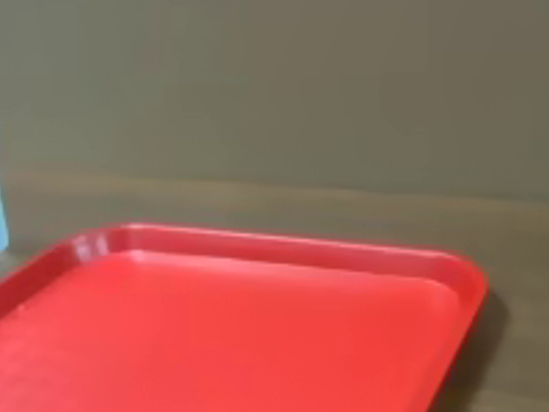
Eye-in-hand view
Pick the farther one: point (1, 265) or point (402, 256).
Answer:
Farther: point (1, 265)
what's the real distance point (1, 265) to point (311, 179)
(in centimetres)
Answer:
It's about 23.0 cm.
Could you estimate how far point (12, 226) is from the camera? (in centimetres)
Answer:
Looks like 71.2 cm.
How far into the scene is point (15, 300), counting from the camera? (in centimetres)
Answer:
Looks like 58.5 cm.
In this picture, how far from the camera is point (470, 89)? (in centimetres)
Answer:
Depth: 61.5 cm.
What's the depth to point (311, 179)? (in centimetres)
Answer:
Its depth is about 70.4 cm.
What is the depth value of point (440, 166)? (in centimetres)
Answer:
I'd say 65.0 cm.
